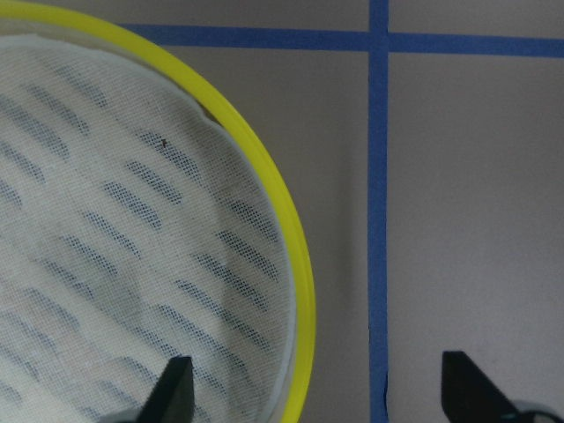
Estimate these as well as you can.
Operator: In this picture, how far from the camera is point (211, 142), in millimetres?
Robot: approximately 187 mm
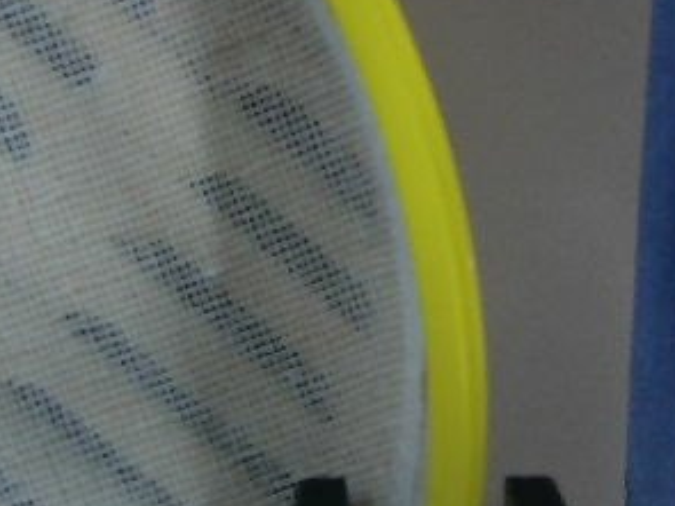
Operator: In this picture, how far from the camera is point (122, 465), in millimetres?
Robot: approximately 176 mm
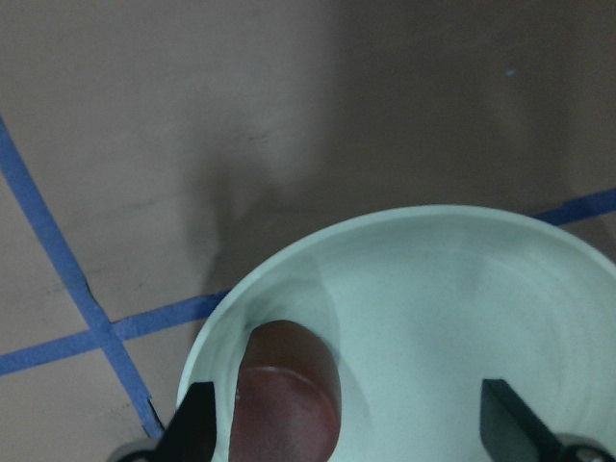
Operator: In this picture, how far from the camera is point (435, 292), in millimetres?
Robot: approximately 184 mm
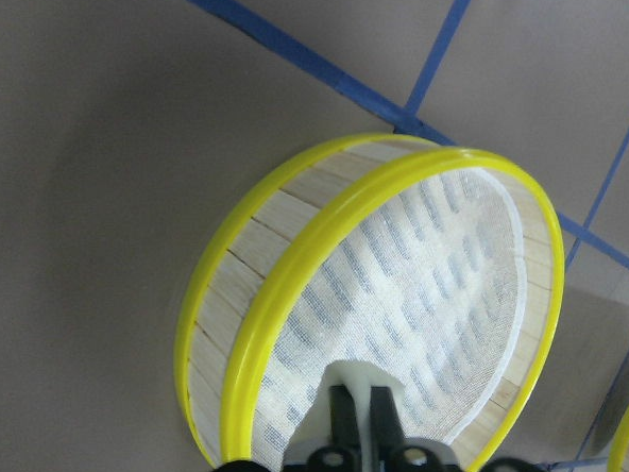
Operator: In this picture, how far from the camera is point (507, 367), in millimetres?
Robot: approximately 322 mm
